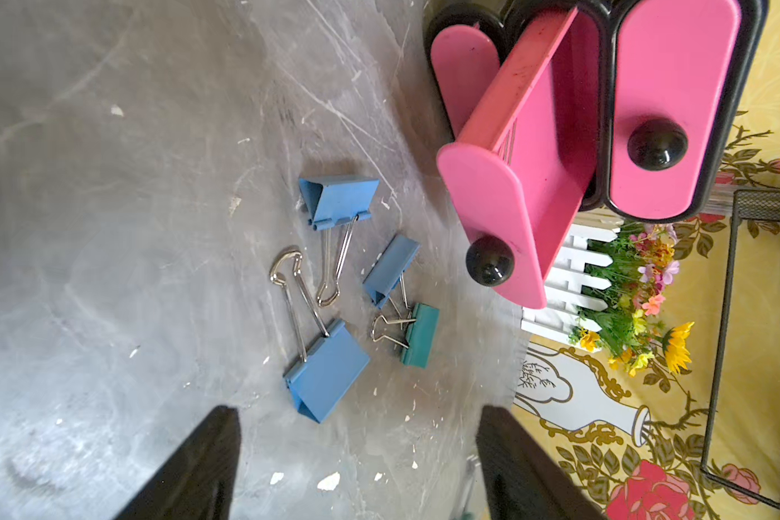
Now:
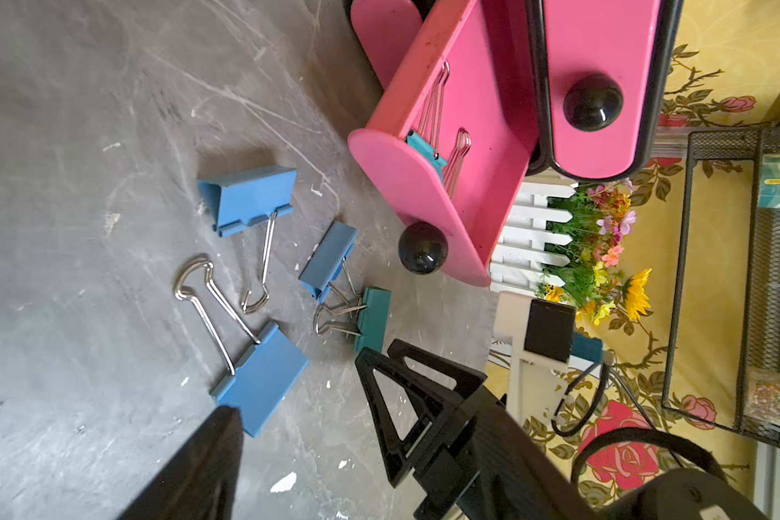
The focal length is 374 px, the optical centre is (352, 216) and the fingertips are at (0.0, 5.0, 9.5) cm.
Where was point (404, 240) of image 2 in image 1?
[473, 252]
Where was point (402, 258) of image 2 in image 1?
[469, 269]
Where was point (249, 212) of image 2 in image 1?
[338, 212]
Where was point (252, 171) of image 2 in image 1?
[341, 177]
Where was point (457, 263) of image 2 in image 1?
[520, 281]
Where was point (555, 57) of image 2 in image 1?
[622, 100]
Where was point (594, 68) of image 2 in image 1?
[661, 113]
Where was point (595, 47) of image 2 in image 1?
[663, 95]
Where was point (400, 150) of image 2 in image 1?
[491, 162]
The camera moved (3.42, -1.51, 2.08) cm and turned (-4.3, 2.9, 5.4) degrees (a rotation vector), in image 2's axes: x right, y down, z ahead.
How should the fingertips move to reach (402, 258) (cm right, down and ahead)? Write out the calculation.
Same point in image 1: (469, 269)
Lens distortion: small
Without the rotation = (469, 269) rotated by (4.3, -2.9, -5.4) degrees = (451, 230)
Shift in x = 451 - 402 = 49 px
Pixels from centre = 451 - 352 = 99 px
Depth = (focal length * move right - pixels from centre * move ahead) / shift = (374 * 3.42 - 99 * 2.08) / 49 = (1279.08 - 205.92) / 49 = 1073.16 / 49 = 21.9 cm
Right of the camera = (x - centre x) * depth / focal length = (402 - 352) * 21.9 / 374 = 2.9 cm
Down from the camera = (y - centre y) * depth / focal length = (258 - 216) * 21.9 / 374 = 2.5 cm
From the fingertips = (right, down, depth) - fingertips = (2.9, 2.5, 21.9) - (0.0, 5.0, 9.5) = (2.9, -2.5, 12.4) cm
Would the fingertips close on that exact spot? no
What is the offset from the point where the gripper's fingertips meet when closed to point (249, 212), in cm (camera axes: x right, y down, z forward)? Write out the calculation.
Same point in image 1: (338, 212)
Lens distortion: small
Without the rotation = (338, 212) rotated by (4.3, -2.9, -5.4) degrees = (317, 186)
Shift in x = 317 - 249 = 68 px
Pixels from centre = 317 - 352 = -35 px
Depth = (focal length * move right - pixels from centre * move ahead) / shift = (374 * 3.42 - (-35) * 2.08) / 68 = (1279.08 - (-72.8)) / 68 = 1351.88 / 68 = 19.9 cm
Right of the camera = (x - centre x) * depth / focal length = (249 - 352) * 19.9 / 374 = -5.5 cm
Down from the camera = (y - centre y) * depth / focal length = (212 - 216) * 19.9 / 374 = -0.2 cm
From the fingertips = (right, down, depth) - fingertips = (-5.5, -0.2, 19.9) - (0.0, 5.0, 9.5) = (-5.5, -5.2, 10.4) cm
Would the fingertips close on that exact spot? no
